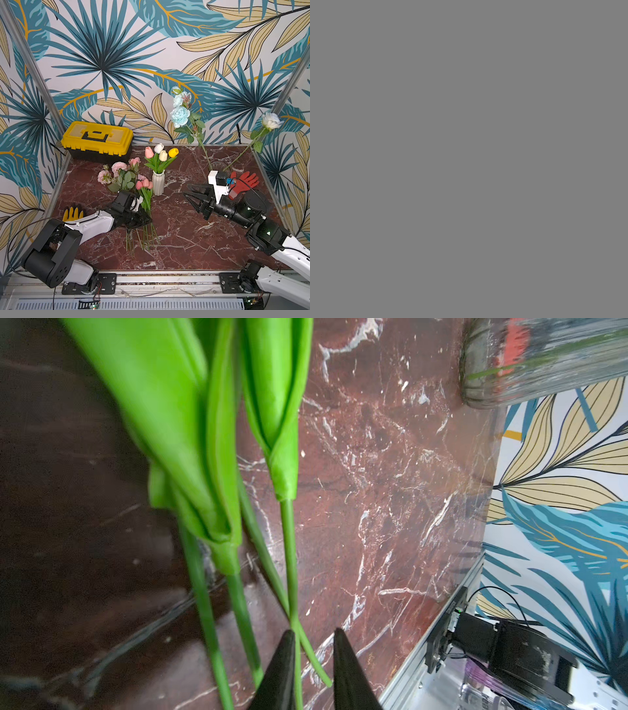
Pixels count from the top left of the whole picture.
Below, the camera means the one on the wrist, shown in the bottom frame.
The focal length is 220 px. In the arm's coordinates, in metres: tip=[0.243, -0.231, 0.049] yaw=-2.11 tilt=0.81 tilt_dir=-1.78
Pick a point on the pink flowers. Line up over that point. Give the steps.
Pink flowers: at (190, 436)
Where the gripper would land: (268, 601)
Gap right in the image ≈ -0.039 m
Gap up in the image ≈ 0.076 m
Image right, in the arm's axes = (cos(yaw), sin(yaw)) = (cos(-2.11), sin(-2.11)) = (-0.513, -0.858)
Image up, in the arm's axes = (-sin(yaw), cos(yaw)) = (0.858, -0.513)
Move = gap right × image right + gap up × image up = -0.039 × (-0.513, -0.858) + 0.076 × (0.858, -0.513) = (0.085, -0.006) m
Target = tip + move = (0.243, -0.231) + (0.085, -0.006) = (0.328, -0.237) m
Distance to move = √(0.085² + (-0.006)²) = 0.085 m
Lined up already (within 0.02 m)? 0.085 ≥ 0.02, so no
